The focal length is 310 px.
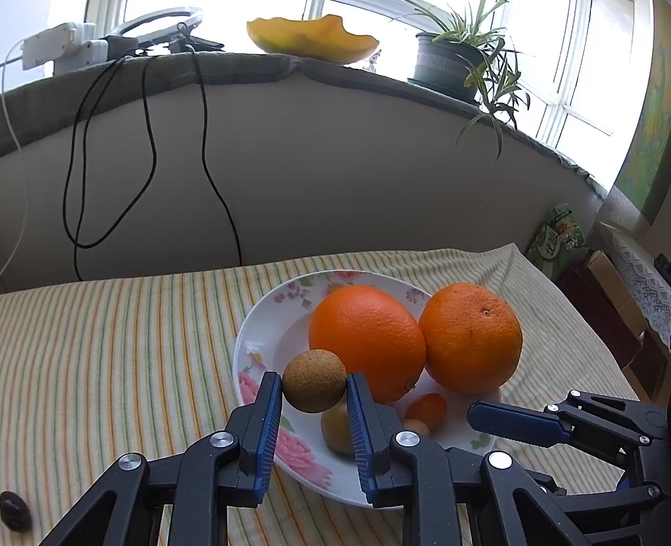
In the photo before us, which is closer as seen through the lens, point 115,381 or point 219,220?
point 115,381

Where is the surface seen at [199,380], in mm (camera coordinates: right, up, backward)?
(-89, -69, -179)

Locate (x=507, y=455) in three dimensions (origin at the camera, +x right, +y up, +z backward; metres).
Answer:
(0.049, -0.049, -0.065)

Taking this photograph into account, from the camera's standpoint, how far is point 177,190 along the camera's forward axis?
1.112 ft

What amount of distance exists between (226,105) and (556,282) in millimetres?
868

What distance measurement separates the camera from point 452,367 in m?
0.16

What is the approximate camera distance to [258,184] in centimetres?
38.6

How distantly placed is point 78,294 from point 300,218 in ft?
1.03

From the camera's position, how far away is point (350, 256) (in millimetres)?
324

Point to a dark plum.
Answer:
(15, 510)

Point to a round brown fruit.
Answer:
(314,380)

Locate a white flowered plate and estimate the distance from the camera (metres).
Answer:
[265, 339], 0.189 metres

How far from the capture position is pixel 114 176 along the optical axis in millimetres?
284

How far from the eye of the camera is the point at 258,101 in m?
0.32

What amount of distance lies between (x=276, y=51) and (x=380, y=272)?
32.3cm

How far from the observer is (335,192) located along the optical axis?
440 millimetres

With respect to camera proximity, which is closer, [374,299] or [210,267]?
[374,299]

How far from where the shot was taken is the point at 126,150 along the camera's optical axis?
10.86 inches

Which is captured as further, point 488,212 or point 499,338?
point 488,212

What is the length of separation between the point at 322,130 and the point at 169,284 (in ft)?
0.88
